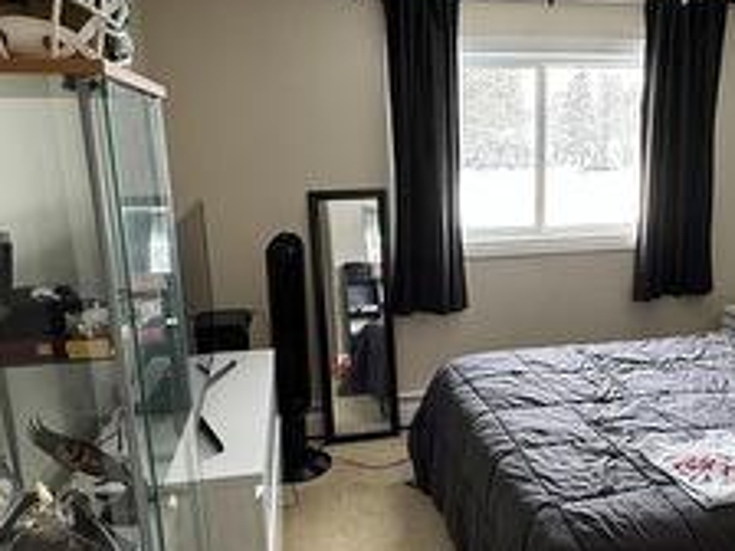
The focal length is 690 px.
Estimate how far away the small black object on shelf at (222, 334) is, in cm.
306.5
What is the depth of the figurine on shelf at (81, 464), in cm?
122.1
